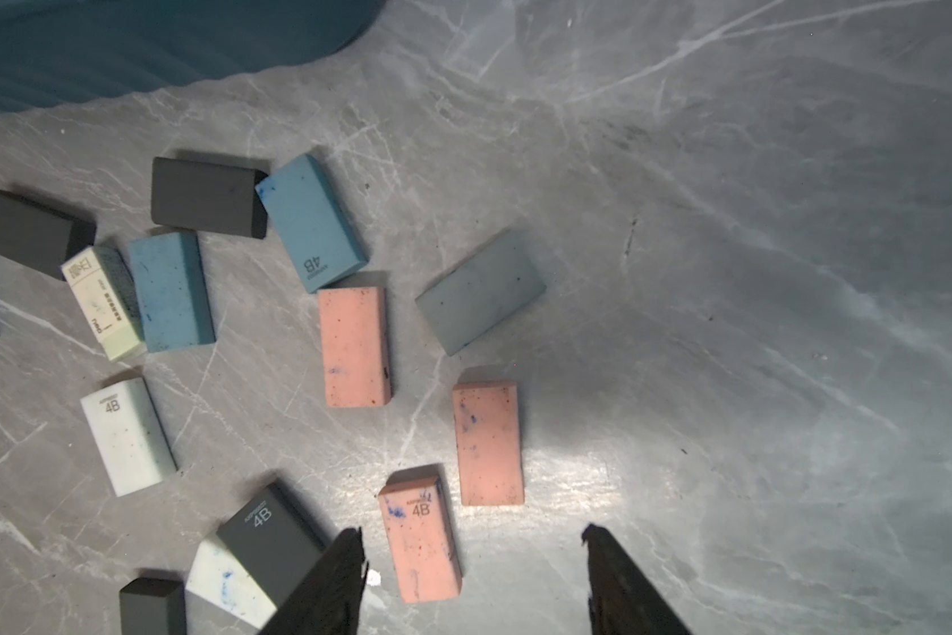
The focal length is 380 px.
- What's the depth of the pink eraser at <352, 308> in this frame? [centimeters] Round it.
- About 15 cm.
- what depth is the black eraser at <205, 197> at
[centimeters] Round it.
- About 15 cm.
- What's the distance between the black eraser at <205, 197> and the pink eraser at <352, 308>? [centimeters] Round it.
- About 7 cm.
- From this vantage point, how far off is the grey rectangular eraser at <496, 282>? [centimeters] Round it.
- About 14 cm.
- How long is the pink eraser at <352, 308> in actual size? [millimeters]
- About 44 mm.
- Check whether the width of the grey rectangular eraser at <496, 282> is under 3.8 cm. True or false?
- True.
